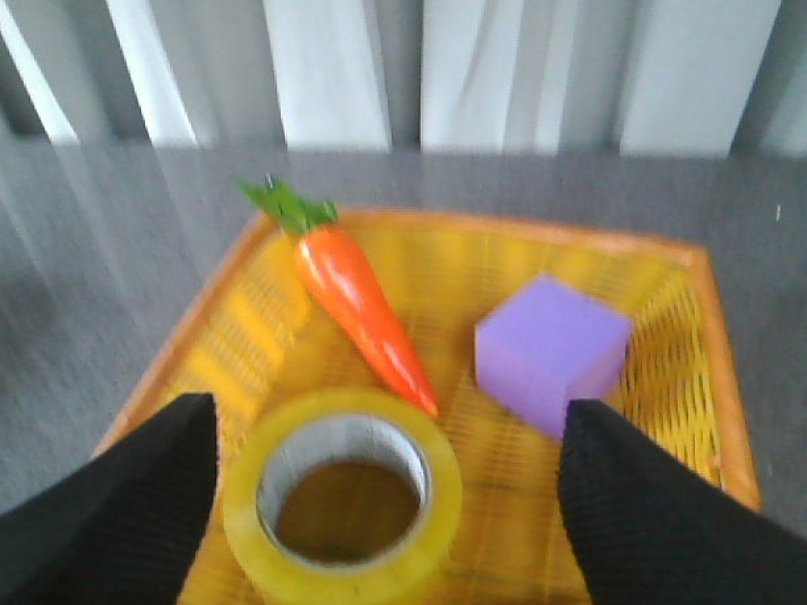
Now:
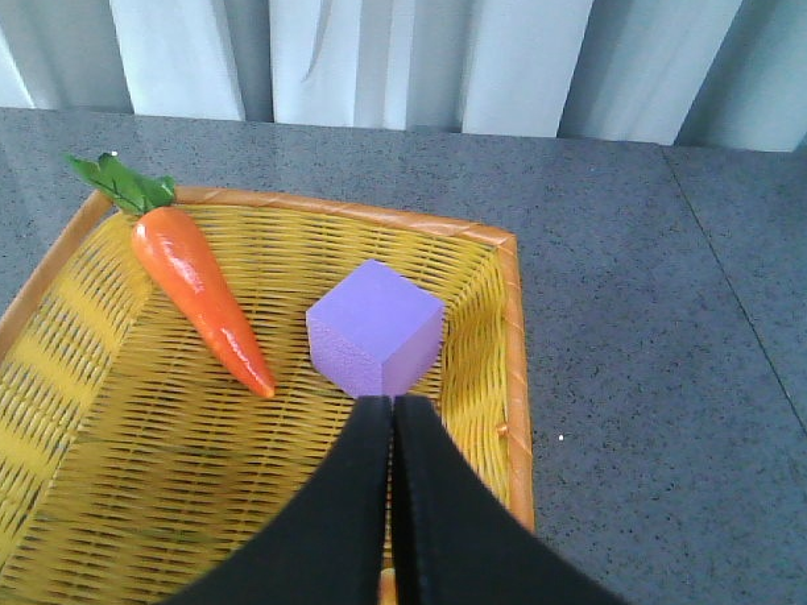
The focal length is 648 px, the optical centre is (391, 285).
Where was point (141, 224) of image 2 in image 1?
[304, 244]
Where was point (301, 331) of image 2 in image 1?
[461, 349]
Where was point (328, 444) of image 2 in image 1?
[498, 470]
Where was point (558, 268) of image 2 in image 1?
[748, 290]
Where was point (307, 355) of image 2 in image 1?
[471, 373]
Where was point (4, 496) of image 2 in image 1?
hidden
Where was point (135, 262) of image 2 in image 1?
[295, 281]
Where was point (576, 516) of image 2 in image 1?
hidden
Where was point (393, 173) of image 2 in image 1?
[548, 195]
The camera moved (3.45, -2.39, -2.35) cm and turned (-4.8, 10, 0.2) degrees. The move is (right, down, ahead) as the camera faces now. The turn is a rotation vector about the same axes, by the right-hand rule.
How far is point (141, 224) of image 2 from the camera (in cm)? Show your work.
Match in image 1: (304, 244)
Lens distortion: small
Without the rotation = (304, 244) rotated by (4.8, -10, -0.2) degrees = (183, 187)
Shift in x = 183 - 141 = 42 px
Pixels from centre = 183 - 391 = -208 px
Depth = (focal length · move right - pixels from centre · move ahead) / shift = (648 · 3.45 - (-208) · (-2.35)) / 42 = (2235.6 - 488.8) / 42 = 1746.8 / 42 = 41.6 cm
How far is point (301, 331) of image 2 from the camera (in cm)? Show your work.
Match in image 1: (461, 349)
Lens distortion: small
Without the rotation = (461, 349) rotated by (4.8, -10, -0.2) degrees = (348, 294)
Shift in x = 348 - 301 = 47 px
Pixels from centre = 348 - 391 = -43 px
Depth = (focal length · move right - pixels from centre · move ahead) / shift = (648 · 3.45 - (-43) · (-2.35)) / 47 = (2235.6 - 101.05) / 47 = 2134.55 / 47 = 45.4 cm
